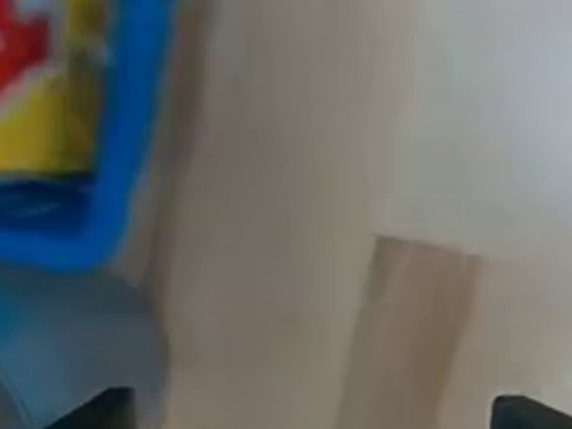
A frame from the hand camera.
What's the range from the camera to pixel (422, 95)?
6.3 inches
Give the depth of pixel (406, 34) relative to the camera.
6.3 inches
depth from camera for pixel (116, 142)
4.5 inches
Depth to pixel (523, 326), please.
6.3 inches
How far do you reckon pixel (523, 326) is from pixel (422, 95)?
2.1 inches
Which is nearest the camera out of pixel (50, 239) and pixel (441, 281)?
pixel (50, 239)
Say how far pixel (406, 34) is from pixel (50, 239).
3.4 inches
